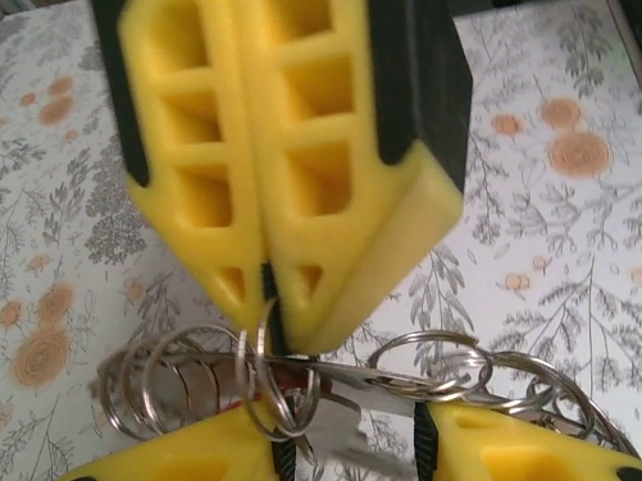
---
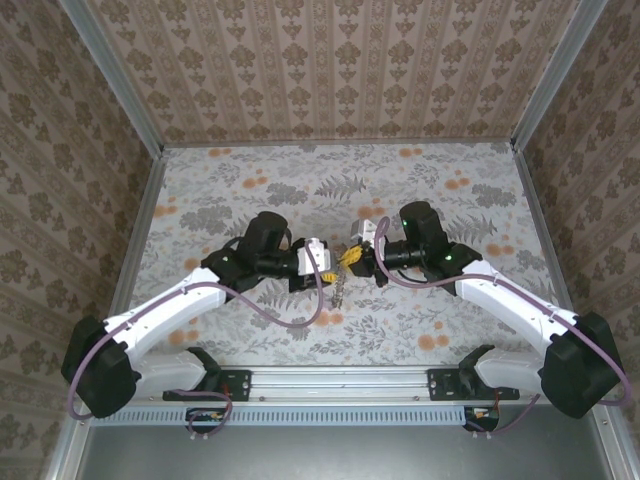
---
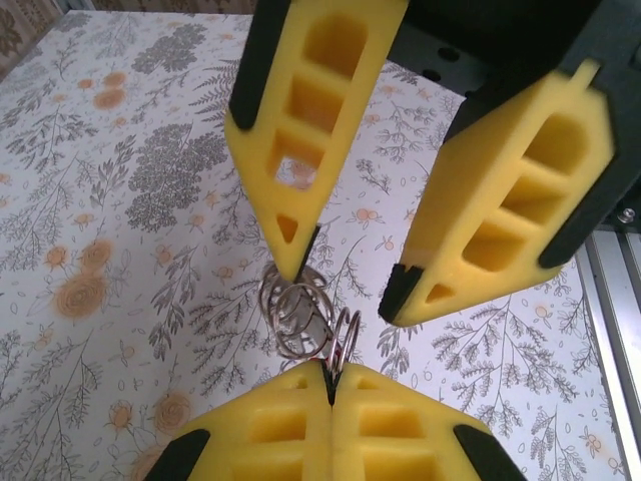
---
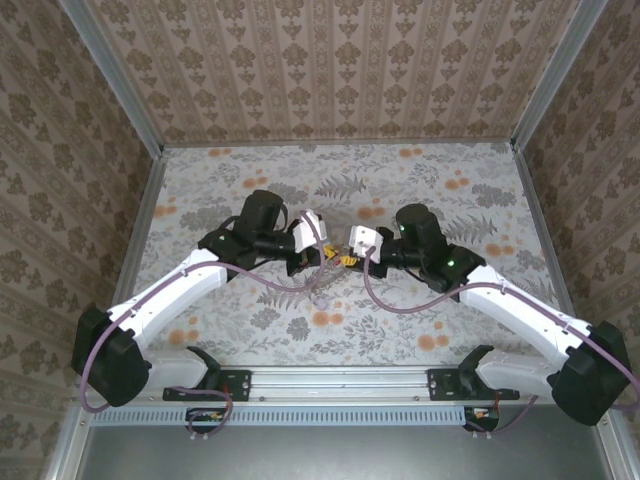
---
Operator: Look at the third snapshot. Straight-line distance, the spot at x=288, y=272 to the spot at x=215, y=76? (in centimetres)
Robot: 49.8 centimetres
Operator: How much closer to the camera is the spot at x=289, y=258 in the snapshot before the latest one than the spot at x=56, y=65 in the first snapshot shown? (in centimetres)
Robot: 49.1 centimetres
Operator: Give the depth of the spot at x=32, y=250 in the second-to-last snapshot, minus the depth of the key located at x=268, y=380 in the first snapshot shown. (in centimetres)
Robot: 29.6 centimetres
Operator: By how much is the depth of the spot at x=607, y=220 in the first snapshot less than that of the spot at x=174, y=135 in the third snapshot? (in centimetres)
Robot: 15.5 centimetres
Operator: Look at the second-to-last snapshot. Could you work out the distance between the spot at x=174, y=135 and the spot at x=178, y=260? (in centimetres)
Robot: 17.3 centimetres
